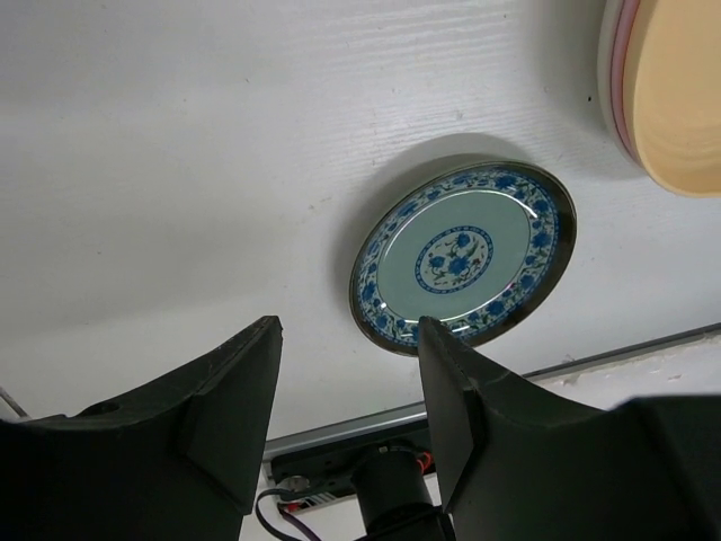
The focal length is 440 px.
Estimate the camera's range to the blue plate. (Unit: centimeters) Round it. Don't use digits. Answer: Twenty-eight centimetres
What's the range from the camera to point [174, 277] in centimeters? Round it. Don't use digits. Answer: Twenty-four centimetres
